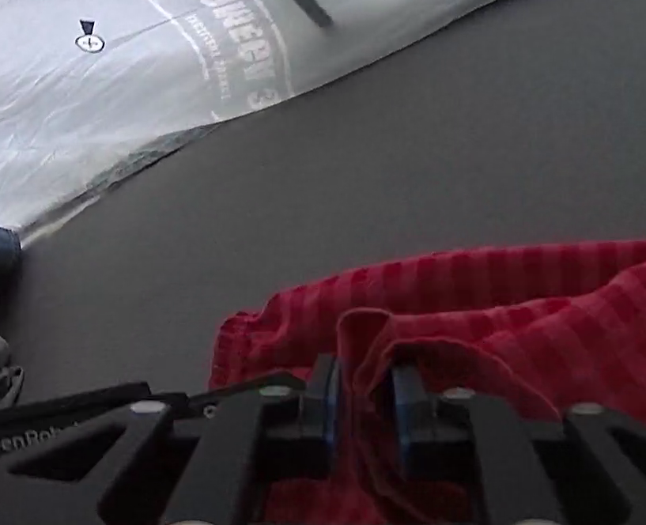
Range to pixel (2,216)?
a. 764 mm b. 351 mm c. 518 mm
a
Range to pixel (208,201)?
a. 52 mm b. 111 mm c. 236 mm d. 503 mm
d
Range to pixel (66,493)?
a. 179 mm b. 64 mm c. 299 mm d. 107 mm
b
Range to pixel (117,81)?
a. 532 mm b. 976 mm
a
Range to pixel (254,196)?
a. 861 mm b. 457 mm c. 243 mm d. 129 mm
b
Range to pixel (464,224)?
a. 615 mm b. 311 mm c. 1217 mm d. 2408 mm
b
